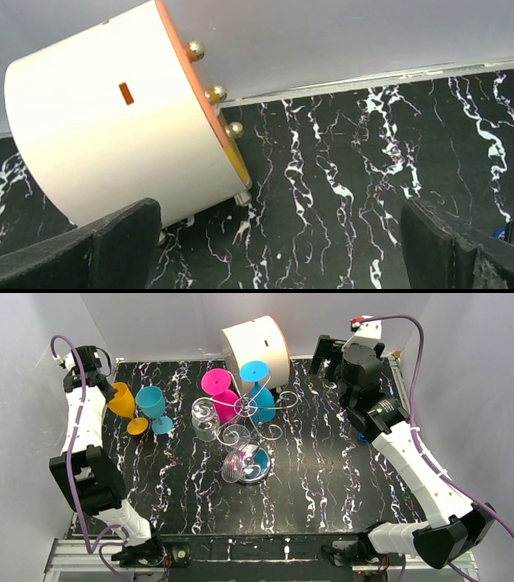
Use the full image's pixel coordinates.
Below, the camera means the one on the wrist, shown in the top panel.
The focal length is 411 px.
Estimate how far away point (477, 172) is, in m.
0.548
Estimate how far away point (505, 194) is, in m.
0.528
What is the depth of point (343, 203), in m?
0.550
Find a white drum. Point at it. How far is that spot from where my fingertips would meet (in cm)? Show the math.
Where the fingertips would meet: pixel (279, 205), depth ≈ 14.9 cm
White drum: pixel (115, 137), depth ≈ 37.1 cm
Ahead = object depth − fingertip depth = 37.1 − 14.9 = 22.2 cm
Right of the fingertips ≈ -16.2 cm
Down from the fingertips ≈ -3.8 cm
Straight-line distance = √(ahead² + right² + down²) = √(22.2² + (-16.2)² + (-3.8)²) = 27.7 cm
